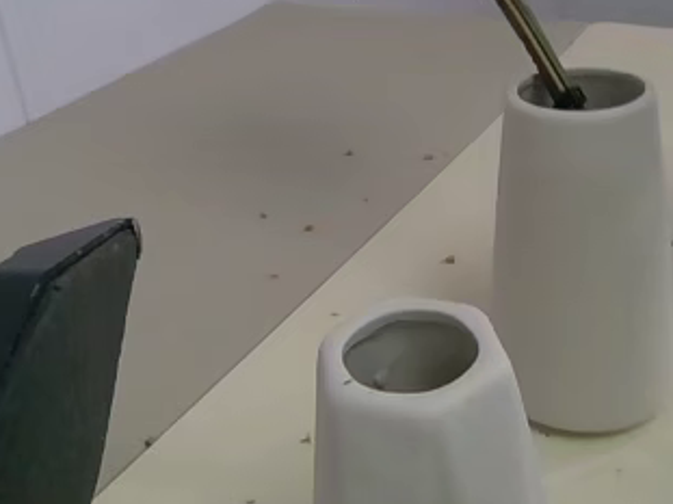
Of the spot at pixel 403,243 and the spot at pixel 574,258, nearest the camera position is the spot at pixel 574,258.
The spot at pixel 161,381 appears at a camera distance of 41.0 cm.
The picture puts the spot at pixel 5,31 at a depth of 68.4 cm.
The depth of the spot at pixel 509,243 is 33.0 cm.
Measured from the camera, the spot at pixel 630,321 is 32.8 cm away.
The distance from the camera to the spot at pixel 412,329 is 20.2 cm.
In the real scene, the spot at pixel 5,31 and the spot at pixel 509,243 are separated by 52.2 cm, point to point.
